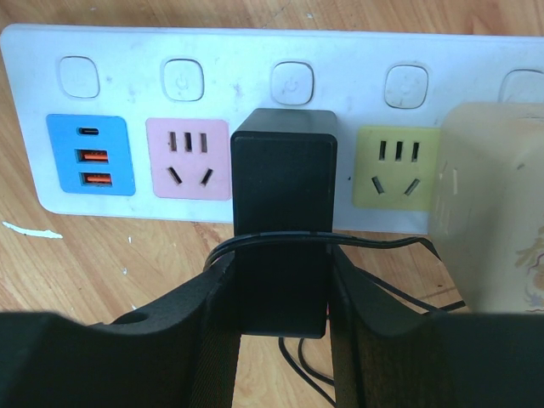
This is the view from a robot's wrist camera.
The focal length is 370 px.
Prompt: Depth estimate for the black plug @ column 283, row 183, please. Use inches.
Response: 4.2 inches

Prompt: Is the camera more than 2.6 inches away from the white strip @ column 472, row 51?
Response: yes

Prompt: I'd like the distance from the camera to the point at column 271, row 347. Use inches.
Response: 8.6 inches

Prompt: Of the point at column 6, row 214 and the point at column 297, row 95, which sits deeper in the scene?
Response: the point at column 6, row 214

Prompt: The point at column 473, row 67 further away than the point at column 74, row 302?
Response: no

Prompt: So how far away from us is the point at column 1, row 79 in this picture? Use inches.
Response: 7.3 inches

